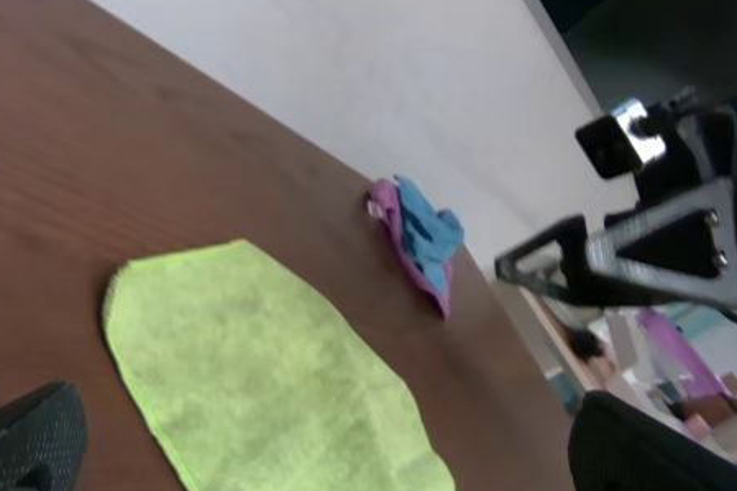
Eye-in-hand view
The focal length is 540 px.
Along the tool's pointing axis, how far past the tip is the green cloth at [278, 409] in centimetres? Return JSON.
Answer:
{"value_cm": 19.9}
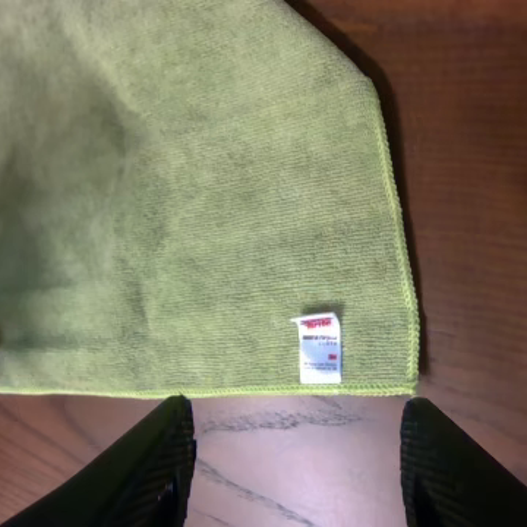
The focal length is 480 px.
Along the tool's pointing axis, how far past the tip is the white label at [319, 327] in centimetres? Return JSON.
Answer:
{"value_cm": 12.5}
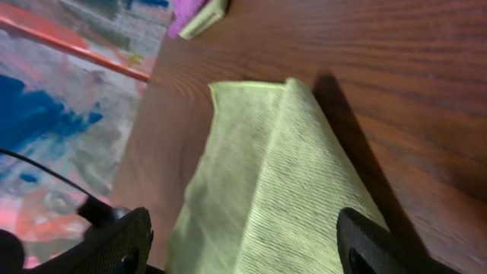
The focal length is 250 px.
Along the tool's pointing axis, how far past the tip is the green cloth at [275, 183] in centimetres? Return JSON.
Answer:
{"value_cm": 6.5}
